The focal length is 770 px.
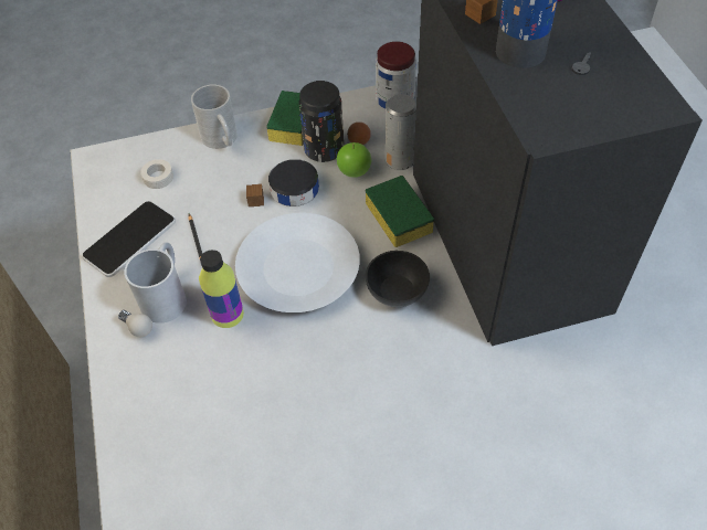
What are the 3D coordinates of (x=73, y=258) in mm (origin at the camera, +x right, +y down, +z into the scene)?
(-789, -17, 2163)

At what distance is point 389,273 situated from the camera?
1214 millimetres

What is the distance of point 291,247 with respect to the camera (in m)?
1.255

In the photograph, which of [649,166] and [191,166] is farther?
[191,166]

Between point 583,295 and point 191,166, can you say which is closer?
point 583,295

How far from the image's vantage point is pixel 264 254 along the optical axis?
1246mm

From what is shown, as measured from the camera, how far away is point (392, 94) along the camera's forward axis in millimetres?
1407

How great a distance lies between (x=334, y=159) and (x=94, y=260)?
1.453ft

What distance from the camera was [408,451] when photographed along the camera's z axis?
41.14 inches

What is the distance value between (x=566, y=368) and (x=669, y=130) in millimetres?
401

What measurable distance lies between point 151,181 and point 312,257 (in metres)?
0.325

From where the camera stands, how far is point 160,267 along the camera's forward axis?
1180 mm

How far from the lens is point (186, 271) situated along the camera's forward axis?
4.062 feet

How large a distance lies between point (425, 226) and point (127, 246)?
49.0 cm

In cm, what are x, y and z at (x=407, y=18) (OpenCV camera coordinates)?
(19.4, -89.2, 277.4)

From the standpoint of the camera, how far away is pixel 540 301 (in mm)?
1073

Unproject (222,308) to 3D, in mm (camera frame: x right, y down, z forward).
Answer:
(-192, 64, 1128)

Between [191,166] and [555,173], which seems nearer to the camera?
[555,173]

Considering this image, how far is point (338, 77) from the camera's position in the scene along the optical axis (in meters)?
2.590

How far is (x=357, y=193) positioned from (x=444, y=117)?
0.281m

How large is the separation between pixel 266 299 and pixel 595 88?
569 millimetres

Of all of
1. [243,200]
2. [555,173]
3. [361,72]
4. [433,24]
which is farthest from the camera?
[361,72]

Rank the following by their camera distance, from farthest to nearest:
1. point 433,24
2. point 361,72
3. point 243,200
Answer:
1. point 361,72
2. point 243,200
3. point 433,24
